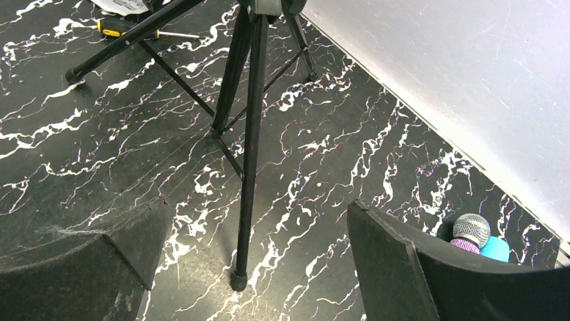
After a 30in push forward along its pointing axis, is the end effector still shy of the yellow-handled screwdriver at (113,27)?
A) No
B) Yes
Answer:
A
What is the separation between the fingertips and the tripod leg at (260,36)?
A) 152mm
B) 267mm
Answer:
A
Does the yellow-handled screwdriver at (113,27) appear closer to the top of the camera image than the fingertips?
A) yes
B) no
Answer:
A
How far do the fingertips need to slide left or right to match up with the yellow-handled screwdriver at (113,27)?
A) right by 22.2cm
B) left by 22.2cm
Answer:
B
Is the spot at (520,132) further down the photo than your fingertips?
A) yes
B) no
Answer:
B
